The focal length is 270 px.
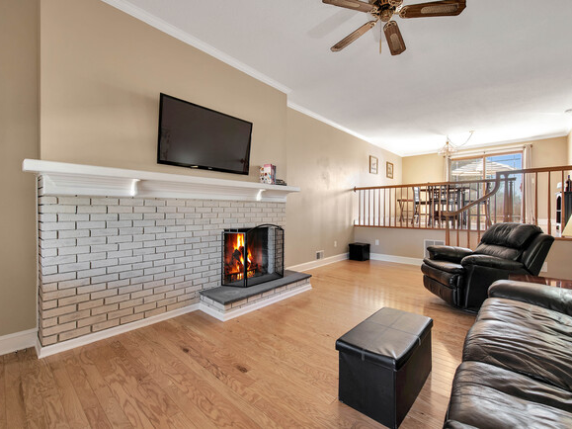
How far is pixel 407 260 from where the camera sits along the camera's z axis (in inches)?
214

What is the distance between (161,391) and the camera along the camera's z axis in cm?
166

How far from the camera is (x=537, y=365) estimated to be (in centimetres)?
113

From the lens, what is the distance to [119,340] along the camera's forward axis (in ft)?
7.51

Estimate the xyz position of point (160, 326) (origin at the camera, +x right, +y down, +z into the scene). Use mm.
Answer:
(-1165, 1044, 2557)

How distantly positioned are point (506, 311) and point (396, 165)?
7.32 metres

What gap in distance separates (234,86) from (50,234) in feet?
7.97

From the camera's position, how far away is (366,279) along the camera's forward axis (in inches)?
166

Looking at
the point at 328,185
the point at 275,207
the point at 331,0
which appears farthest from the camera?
the point at 328,185

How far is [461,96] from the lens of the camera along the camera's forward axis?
428 centimetres

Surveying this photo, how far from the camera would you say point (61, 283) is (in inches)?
83.5

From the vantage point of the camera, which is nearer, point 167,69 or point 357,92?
point 167,69

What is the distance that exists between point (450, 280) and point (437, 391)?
4.98ft

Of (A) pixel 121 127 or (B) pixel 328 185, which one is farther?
(B) pixel 328 185

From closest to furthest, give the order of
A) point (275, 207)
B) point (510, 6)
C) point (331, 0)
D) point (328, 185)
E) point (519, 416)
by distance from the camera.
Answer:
point (519, 416) → point (331, 0) → point (510, 6) → point (275, 207) → point (328, 185)

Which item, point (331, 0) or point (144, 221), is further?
point (144, 221)

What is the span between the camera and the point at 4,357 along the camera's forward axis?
208 cm

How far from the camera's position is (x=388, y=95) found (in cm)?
426

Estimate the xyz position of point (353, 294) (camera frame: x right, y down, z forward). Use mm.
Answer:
(873, 1027, 3492)

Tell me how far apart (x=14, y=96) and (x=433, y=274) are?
4.25 meters

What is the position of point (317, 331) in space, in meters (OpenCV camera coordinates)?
(0.29, 1.05, 2.44)

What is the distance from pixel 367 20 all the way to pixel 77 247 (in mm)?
3275

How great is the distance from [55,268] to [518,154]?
9.42 m
